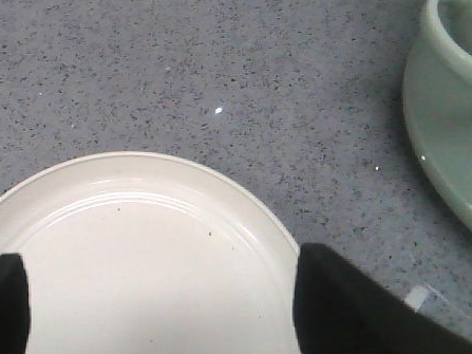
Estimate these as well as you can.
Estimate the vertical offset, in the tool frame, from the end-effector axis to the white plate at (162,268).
9.6 centimetres down
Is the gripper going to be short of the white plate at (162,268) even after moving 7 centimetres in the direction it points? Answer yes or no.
yes
